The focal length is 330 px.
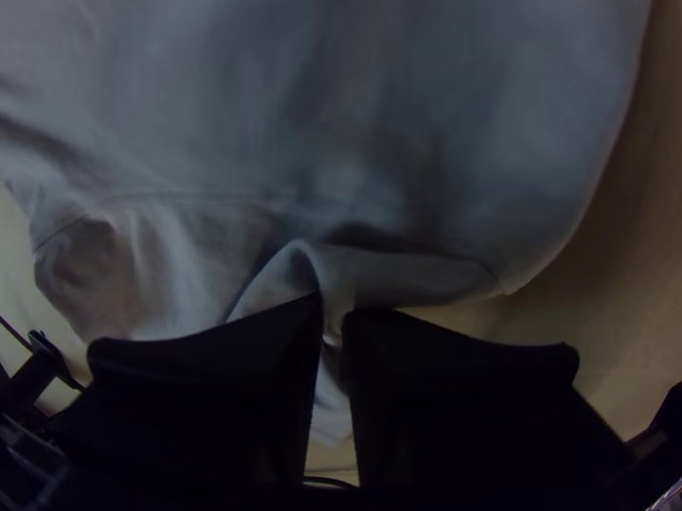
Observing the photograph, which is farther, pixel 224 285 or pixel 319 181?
pixel 224 285

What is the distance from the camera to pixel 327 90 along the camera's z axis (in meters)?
0.081

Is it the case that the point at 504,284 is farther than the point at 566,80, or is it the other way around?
the point at 504,284

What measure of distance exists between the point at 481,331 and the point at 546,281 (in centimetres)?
3.1

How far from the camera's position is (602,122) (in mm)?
72

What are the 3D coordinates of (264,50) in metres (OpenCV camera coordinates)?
(-0.022, -0.058, 0.077)

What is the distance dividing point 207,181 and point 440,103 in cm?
7.6

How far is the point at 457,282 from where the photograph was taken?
100mm

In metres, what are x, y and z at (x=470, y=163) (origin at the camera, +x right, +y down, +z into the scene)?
(0.038, -0.026, 0.087)

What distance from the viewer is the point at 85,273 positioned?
125 mm

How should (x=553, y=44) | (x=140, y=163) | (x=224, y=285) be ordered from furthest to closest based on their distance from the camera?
1. (x=224, y=285)
2. (x=140, y=163)
3. (x=553, y=44)

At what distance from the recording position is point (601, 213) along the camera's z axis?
90 millimetres

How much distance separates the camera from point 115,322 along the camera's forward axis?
0.140 meters

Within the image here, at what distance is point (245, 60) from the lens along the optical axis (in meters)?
0.079

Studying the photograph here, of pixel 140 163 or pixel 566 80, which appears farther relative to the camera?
pixel 140 163

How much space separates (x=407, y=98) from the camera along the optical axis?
0.264 ft

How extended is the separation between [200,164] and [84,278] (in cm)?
9.8

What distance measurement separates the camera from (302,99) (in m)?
0.083

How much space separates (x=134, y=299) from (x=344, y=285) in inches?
4.24

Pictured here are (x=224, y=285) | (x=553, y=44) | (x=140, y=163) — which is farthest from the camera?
(x=224, y=285)

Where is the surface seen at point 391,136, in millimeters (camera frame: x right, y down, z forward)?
(14, -33, 86)

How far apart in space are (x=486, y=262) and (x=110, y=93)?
5.70 inches

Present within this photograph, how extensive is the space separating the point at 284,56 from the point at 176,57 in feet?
0.122
